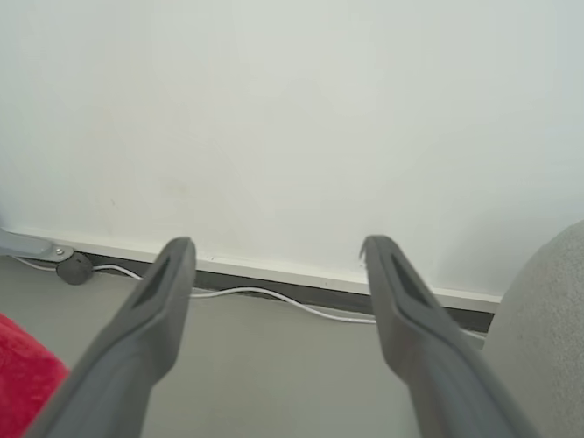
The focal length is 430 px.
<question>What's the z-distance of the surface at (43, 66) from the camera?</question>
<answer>approx. 0.537 metres</answer>
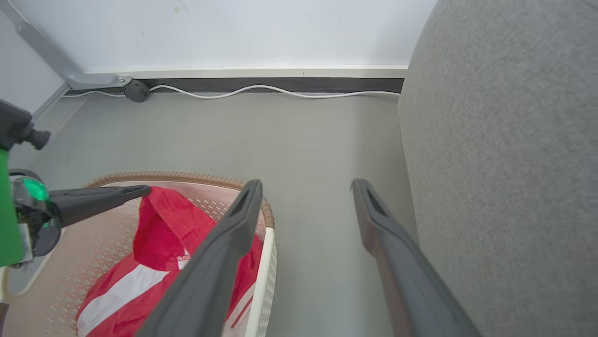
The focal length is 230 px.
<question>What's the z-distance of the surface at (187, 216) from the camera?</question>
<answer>approx. 0.285 metres</answer>
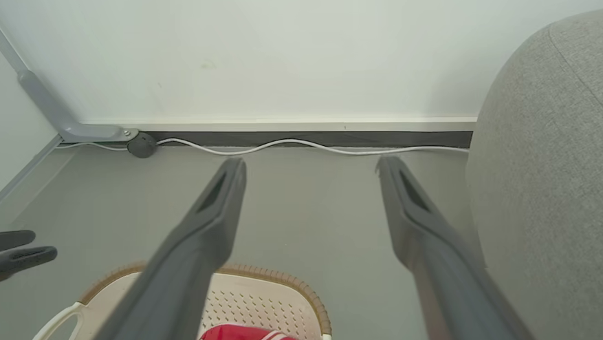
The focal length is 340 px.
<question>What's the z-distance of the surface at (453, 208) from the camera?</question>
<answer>approx. 0.511 metres</answer>
